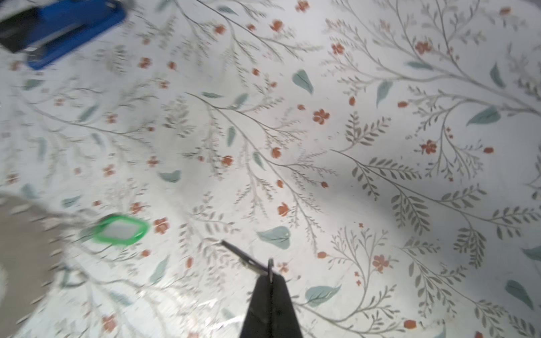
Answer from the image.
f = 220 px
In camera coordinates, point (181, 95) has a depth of 11 inches.
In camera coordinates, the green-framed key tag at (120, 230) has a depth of 10 inches.
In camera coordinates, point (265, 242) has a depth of 9 inches.
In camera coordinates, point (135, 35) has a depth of 12 inches.
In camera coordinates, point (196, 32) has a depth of 11 inches.
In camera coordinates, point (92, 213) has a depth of 10 inches.
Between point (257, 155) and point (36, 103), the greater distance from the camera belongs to point (36, 103).
